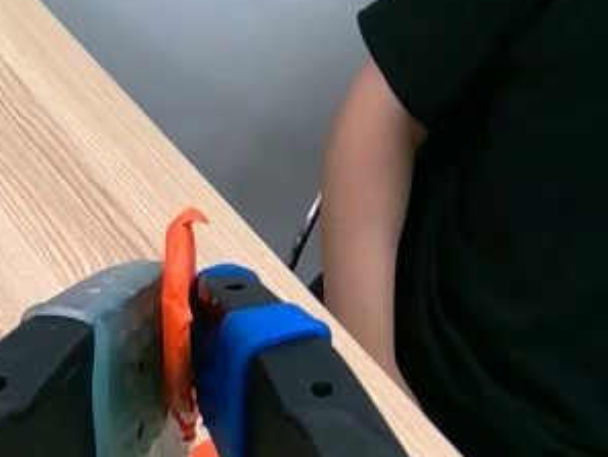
Point x=385, y=222: less than 42 centimetres from camera? No
From the camera's point of view, is point x=13, y=123 or point x=385, y=132 farther away? point x=385, y=132
Compute the depth of point x=396, y=185 in camera coordinates. Answer in cm. 73.9
If I'm looking through this camera, how far away is point x=365, y=150 in cm? 73.3
